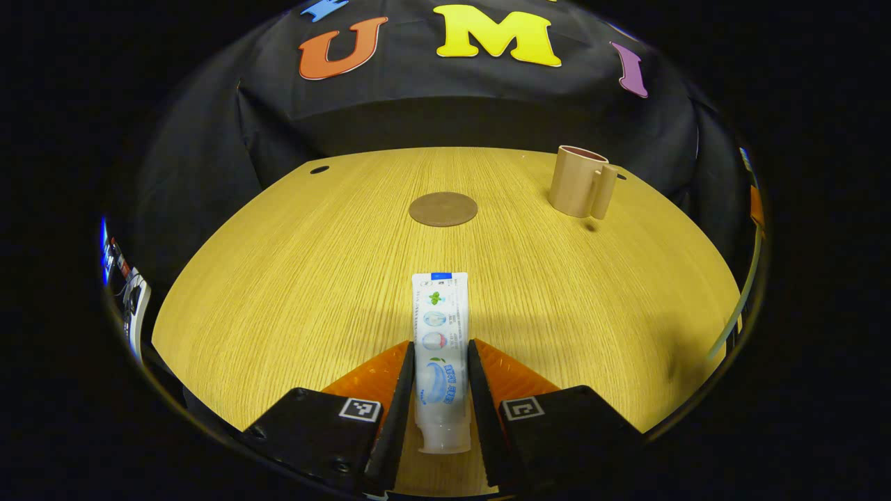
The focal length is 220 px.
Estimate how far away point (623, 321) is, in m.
0.15
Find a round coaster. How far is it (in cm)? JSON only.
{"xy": [443, 207], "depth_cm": 29.4}
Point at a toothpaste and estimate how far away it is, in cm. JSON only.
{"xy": [443, 399], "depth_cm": 10.8}
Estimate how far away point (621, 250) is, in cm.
22.2
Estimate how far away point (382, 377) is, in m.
0.10
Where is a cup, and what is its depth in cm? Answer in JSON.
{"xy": [582, 181], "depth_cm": 22.7}
